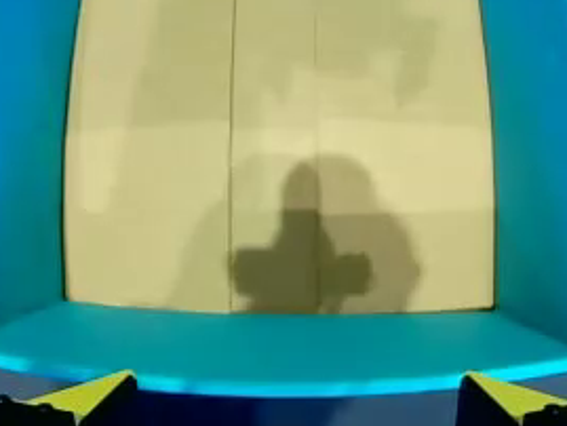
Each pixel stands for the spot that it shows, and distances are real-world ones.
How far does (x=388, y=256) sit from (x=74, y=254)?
0.840 feet

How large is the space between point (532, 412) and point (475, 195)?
288 mm

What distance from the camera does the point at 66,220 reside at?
0.344 meters

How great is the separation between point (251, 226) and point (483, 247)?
18.6 cm

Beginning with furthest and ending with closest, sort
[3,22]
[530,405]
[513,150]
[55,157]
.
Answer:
[55,157] > [513,150] > [3,22] > [530,405]

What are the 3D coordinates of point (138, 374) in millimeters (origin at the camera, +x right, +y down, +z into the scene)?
(-74, 81, 207)

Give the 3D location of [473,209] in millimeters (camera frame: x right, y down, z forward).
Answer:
(151, -2, 334)

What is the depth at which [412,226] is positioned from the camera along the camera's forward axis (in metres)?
0.336

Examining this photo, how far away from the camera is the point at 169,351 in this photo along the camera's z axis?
24.4cm

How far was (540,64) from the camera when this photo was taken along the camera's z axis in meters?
0.247

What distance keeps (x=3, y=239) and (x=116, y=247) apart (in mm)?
101

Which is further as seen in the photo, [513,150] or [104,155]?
[104,155]

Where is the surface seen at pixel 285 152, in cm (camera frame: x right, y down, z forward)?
(0.1, -4.6, 33.9)

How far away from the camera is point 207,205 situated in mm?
341

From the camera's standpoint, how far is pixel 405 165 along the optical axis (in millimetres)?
336

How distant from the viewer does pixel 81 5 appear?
34.2cm

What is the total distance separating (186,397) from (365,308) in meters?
0.167

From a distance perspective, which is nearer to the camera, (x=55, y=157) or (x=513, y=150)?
(x=513, y=150)

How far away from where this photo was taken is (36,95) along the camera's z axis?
0.971 feet

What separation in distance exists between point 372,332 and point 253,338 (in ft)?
0.256

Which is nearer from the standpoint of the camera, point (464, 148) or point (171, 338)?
point (171, 338)

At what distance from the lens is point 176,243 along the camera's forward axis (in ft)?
1.120

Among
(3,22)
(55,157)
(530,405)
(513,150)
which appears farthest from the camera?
(55,157)
